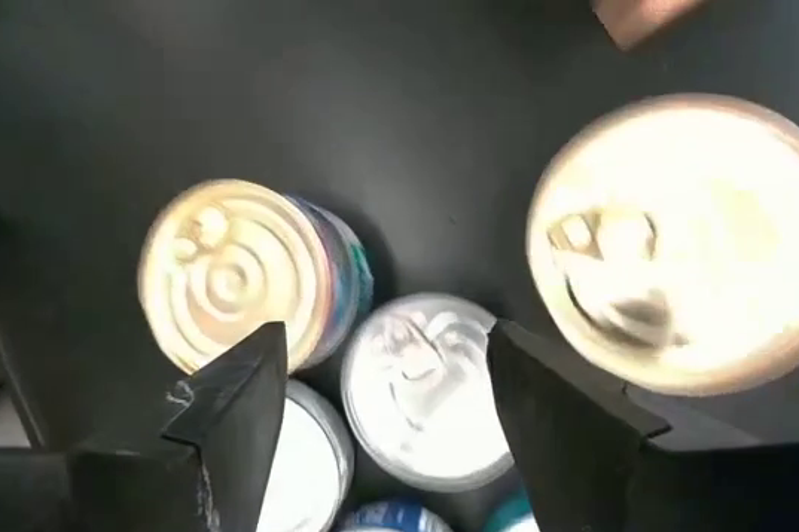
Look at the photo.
Looking through the wrist camera, the vertical separation between the gripper's forward line and the silver-lidded can @ 421,388 is 73 millimeters down.
Compared with the jaws, the gold-lidded can @ 235,283 is off to the left.
In the pointing direction, the distance still to close between the jaws and the gold-lidded can @ 235,283 is 89 millimeters.
With respect to the fingers, the silver-lidded can @ 421,388 is located on the right.
